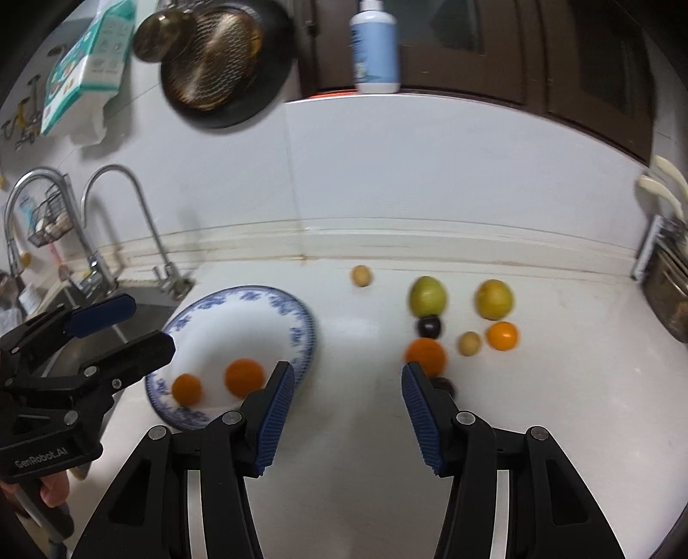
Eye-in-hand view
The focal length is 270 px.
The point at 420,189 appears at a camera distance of 34.5 cm.
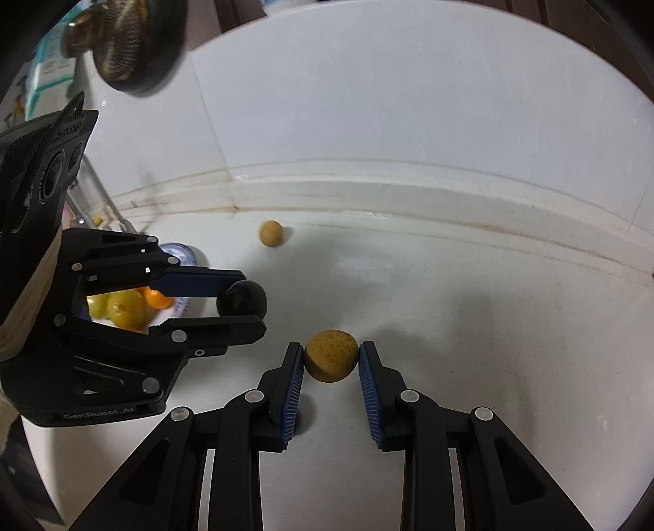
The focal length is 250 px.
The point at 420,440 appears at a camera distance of 5.6 cm.
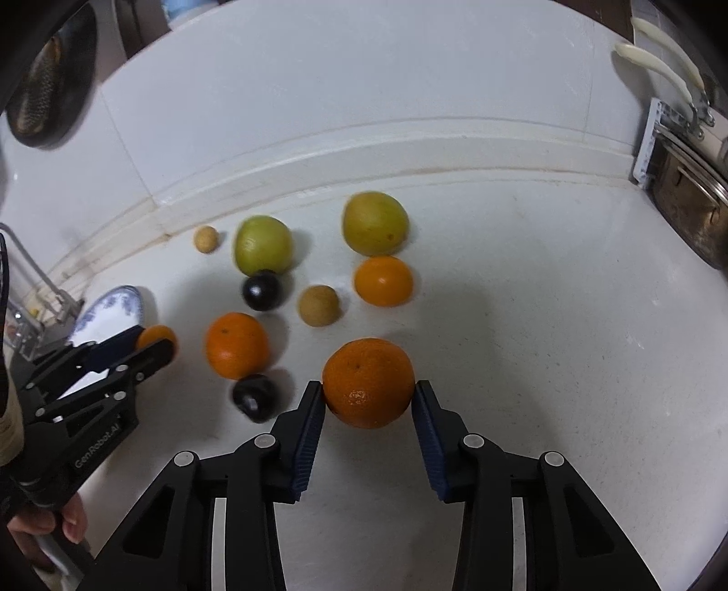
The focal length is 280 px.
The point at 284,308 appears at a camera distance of 19.3 cm.
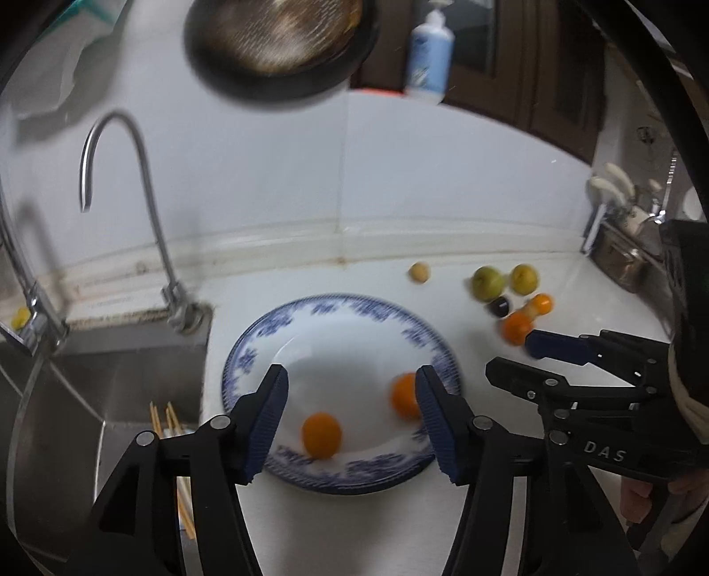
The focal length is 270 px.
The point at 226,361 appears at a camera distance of 24.9 cm.
